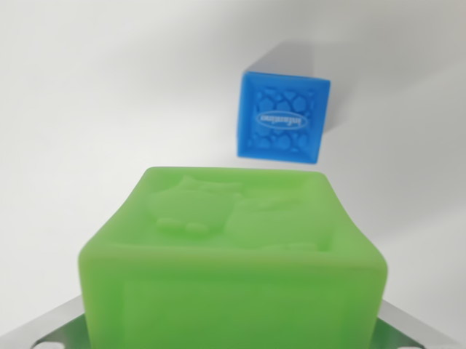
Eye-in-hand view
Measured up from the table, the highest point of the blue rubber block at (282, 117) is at 49mm.
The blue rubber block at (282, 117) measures 54mm across.
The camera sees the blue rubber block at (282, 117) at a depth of 232mm.
